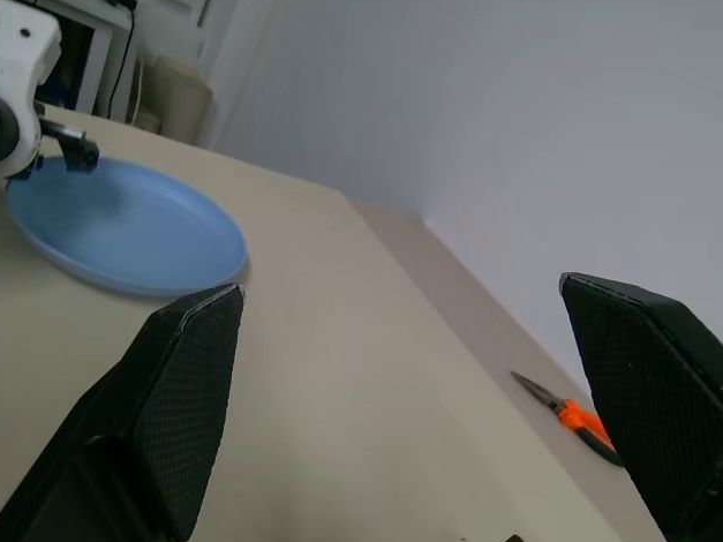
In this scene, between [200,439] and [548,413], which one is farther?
[548,413]

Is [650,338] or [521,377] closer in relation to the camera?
[650,338]

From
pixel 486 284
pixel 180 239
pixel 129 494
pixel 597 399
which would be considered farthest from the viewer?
pixel 486 284

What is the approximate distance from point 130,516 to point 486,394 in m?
0.46

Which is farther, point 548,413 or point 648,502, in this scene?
point 548,413

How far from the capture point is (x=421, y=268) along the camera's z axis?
0.69 m

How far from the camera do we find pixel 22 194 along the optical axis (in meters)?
0.33

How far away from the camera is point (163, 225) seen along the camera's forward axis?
0.43m

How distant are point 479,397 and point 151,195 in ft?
1.27

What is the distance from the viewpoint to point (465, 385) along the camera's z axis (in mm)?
475

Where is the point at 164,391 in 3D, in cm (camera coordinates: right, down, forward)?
(-2.7, 1.7, 6.3)

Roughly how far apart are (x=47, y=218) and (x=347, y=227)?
397mm

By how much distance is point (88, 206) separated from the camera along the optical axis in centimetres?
38.3

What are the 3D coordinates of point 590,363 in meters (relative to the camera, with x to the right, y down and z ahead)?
(0.045, 0.018, 0.090)

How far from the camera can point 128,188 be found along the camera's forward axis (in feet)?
1.44

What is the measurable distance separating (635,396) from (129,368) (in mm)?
79

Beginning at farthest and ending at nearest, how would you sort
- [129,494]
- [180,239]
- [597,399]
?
[180,239]
[597,399]
[129,494]

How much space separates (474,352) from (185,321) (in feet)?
1.68

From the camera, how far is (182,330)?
70 millimetres

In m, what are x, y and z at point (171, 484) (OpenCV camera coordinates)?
(-0.027, 0.031, 0.064)

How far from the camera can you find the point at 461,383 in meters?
0.48

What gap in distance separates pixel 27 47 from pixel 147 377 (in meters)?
0.29

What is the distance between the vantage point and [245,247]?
44.5 centimetres
